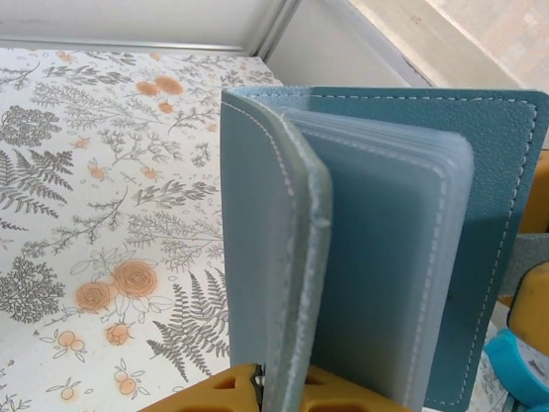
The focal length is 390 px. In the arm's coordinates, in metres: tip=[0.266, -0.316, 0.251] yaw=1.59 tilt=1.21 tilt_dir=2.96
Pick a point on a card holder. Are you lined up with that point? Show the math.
Card holder: pixel (366, 248)
Spot straight below the gripper: below the picture
Gap right in the picture ≈ 0.001 m
Gap up in the picture ≈ 0.014 m
Picture right, in the arm's axes = (cos(yaw), sin(yaw)) = (cos(1.59), sin(1.59)) = (-0.019, 1.000)
Picture up, in the arm's axes = (-sin(yaw), cos(yaw)) = (-1.000, -0.019)
Move = gap right × picture right + gap up × picture up = 0.001 × (-0.019, 1.000) + 0.014 × (-1.000, -0.019) = (-0.014, 0.001) m
Goal = tip + move = (0.266, -0.316) + (-0.014, 0.001) = (0.252, -0.315) m
Length of the move = √((-0.014)² + 0.001²) = 0.014 m
Lined up (within 0.02 m)? 0.014 < 0.02, so yes
